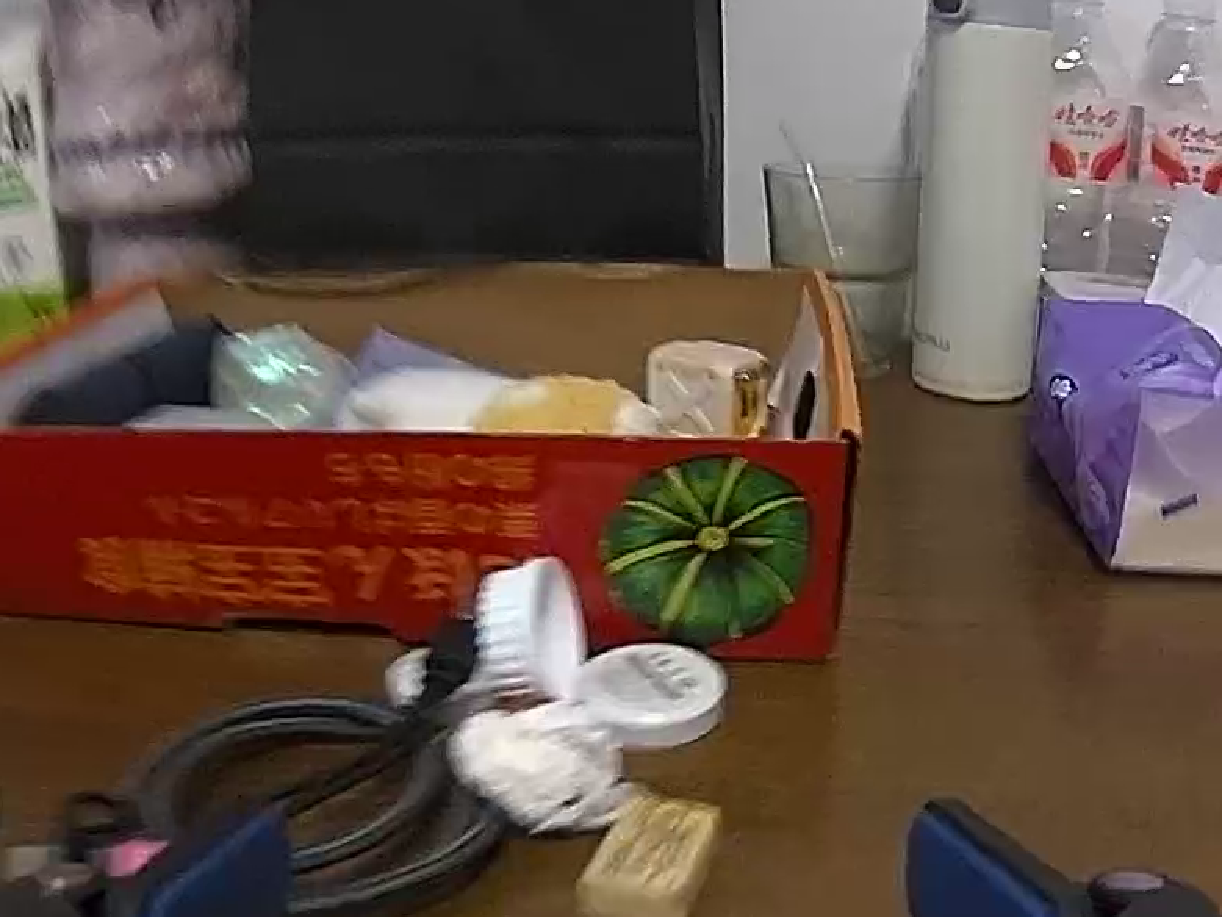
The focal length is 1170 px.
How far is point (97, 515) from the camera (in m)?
0.338
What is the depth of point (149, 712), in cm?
31.0
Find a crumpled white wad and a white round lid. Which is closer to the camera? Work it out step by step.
Crumpled white wad: at (537, 767), depth ≈ 25.4 cm
White round lid: at (654, 692), depth ≈ 30.0 cm
Comparison: 25.4 < 30.0
Closer: crumpled white wad
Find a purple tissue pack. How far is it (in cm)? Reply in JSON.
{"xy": [1178, 446], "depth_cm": 35.3}
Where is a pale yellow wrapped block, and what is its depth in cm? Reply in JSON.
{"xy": [654, 861], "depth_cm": 23.7}
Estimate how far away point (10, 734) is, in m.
0.299
